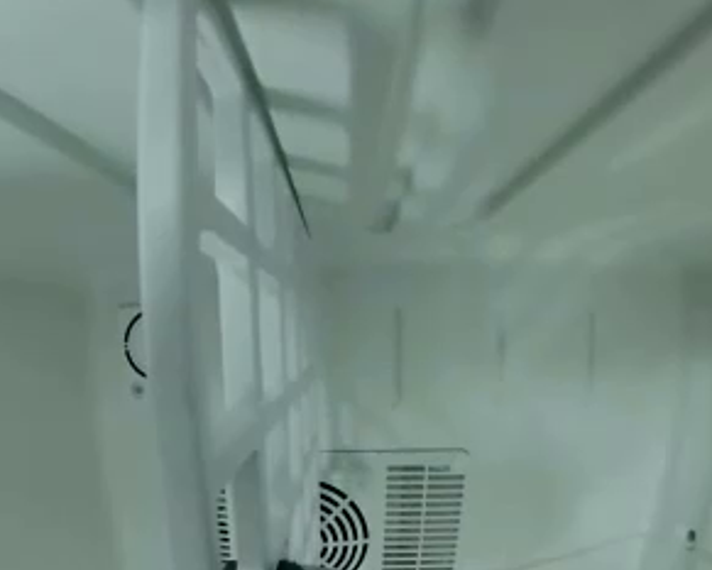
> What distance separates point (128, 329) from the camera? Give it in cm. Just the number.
19.6
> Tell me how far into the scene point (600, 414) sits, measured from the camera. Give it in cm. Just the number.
21.3
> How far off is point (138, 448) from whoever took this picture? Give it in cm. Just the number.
18.6
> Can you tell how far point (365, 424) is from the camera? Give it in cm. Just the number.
19.9
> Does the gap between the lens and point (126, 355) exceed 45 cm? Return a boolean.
false
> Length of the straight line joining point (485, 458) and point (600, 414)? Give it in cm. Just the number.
8.2
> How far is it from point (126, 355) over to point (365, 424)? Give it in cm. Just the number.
15.2
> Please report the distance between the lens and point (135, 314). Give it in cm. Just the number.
20.0
